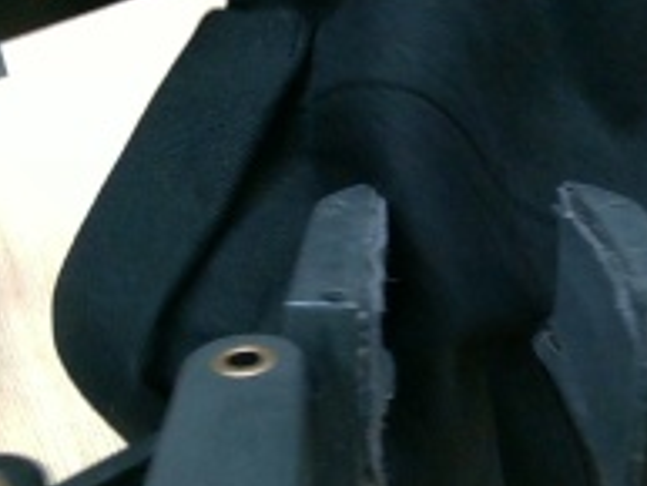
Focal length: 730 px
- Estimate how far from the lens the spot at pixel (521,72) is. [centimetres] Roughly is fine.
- 12 cm.
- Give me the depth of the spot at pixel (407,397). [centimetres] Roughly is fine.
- 10 cm.
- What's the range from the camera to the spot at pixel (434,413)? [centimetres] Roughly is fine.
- 10 cm.
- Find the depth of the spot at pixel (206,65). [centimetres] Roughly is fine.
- 14 cm.
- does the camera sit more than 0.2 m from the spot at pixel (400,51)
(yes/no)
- No.
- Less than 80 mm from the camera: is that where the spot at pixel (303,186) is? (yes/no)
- No.
